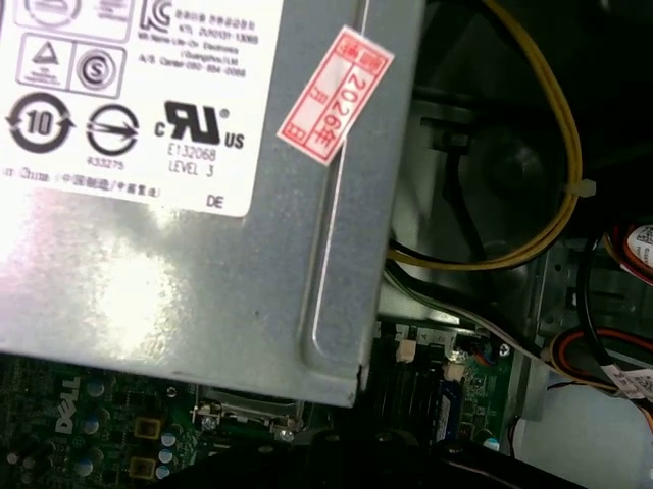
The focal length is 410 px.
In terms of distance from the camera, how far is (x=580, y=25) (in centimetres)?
12.2

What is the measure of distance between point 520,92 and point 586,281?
91 mm

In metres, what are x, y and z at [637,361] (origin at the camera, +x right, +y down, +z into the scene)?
(0.114, 0.041, 0.146)

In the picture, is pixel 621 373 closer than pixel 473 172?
Yes

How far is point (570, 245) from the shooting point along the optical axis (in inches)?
7.60

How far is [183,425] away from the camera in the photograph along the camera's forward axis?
0.610 feet

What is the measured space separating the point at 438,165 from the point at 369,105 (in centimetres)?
16.4

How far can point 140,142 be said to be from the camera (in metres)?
0.046

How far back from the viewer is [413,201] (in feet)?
0.657

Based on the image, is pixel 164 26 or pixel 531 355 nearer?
pixel 164 26

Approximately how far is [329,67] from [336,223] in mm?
18

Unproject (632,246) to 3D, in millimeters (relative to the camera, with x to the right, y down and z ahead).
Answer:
(107, -1, 139)

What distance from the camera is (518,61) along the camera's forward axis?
15.3 centimetres

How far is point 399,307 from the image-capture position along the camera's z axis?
19.8 centimetres

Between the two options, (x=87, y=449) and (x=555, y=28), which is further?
(x=87, y=449)

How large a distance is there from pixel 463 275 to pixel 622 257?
6.9cm

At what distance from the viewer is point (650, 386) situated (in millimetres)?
114

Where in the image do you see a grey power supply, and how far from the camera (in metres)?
(205, 256), 0.046 metres
